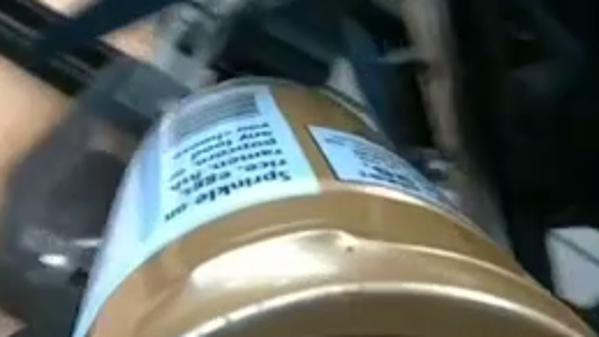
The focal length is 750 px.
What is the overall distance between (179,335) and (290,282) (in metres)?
0.011

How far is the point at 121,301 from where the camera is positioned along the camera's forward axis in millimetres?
76

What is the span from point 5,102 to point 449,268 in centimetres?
52.7

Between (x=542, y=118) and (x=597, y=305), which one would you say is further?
(x=597, y=305)

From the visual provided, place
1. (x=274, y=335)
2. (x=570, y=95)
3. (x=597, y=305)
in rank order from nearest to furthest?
(x=274, y=335) → (x=570, y=95) → (x=597, y=305)

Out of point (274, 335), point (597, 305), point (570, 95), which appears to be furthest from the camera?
point (597, 305)

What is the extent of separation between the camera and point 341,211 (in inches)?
3.12

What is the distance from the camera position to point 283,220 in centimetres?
7.8

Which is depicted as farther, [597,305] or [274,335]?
[597,305]

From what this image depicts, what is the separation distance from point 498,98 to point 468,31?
0.015 metres

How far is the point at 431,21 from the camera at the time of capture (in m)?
0.158

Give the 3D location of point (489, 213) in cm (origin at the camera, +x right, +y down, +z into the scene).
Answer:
(4.1, 1.0, 16.8)

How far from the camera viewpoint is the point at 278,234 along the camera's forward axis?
7.5 cm

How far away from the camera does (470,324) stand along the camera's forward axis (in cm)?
6.4

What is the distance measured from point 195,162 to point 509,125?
0.262 ft

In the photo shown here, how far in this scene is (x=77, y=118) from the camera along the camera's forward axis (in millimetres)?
535

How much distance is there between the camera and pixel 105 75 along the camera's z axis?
554 millimetres

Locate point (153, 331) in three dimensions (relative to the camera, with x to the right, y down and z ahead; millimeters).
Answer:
(-13, 15, 66)

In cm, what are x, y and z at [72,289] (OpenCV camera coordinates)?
(-12.2, 6.5, 39.0)

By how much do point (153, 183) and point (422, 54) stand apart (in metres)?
0.077

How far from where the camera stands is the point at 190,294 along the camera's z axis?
0.225ft

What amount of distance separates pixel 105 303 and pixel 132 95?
502 mm
